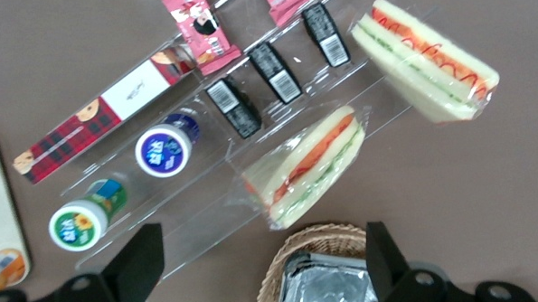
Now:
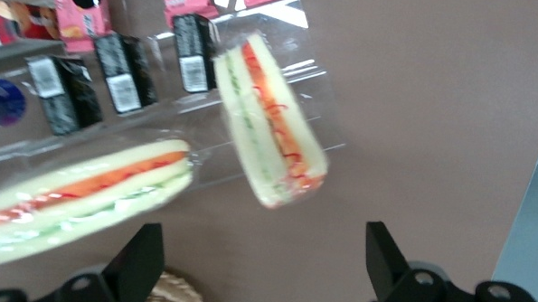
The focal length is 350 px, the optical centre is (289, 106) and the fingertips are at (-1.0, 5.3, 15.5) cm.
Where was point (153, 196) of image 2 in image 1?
[349, 153]
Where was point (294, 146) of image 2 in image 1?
[466, 69]
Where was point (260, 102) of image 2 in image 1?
[415, 49]
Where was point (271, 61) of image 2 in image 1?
[407, 15]
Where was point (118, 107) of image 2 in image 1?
[284, 99]
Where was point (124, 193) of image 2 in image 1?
[333, 157]
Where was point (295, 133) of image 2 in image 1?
[461, 60]
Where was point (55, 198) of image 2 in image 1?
[298, 173]
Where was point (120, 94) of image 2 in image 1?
[283, 88]
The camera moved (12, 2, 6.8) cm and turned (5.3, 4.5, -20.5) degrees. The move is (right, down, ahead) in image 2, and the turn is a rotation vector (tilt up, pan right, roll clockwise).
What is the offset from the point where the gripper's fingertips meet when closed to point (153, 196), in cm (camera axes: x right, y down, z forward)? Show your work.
Same point in image 1: (349, 153)
Lens distortion: small
Corrected for the turn = (349, 153) rotated by (-5.3, -4.5, 20.5) degrees = (296, 199)
Shift in x = 296 - 153 = 143 px
Pixels from centre = 296 - 289 = 7 px
Depth = (focal length · move right - pixels from centre · move ahead) / shift = (350 · 12 - 7 · 6.8) / 143 = (4200 - 47.6) / 143 = 4152.4 / 143 = 29.0 cm
Right of the camera ≈ -11.4 cm
Down from the camera ≈ 7.6 cm
Offset = (right, down, depth) - fingertips = (-11.4, 7.6, 29.0) - (-1.0, 5.3, 15.5) = (-10.4, 2.3, 13.5) cm
Between the fingers? no
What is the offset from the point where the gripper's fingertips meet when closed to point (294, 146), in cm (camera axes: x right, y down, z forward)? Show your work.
Same point in image 1: (466, 69)
Lens distortion: small
Corrected for the turn = (466, 69) rotated by (-5.3, -4.5, 20.5) degrees = (430, 159)
Shift in x = 430 - 294 = 136 px
Pixels from centre = 430 - 289 = 141 px
Depth = (focal length · move right - pixels from centre · move ahead) / shift = (350 · 12 - 141 · 6.8) / 136 = (4200 - 958.8) / 136 = 3241.2 / 136 = 23.8 cm
Right of the camera = (x - centre x) · depth / focal length = (294 - 289) · 23.8 / 350 = 0.3 cm
Down from the camera = (y - centre y) · depth / focal length = (146 - 106) · 23.8 / 350 = 2.7 cm
Offset = (right, down, depth) - fingertips = (0.3, 2.7, 23.8) - (-1.0, 5.3, 15.5) = (1.3, -2.6, 8.3) cm
Between the fingers? no
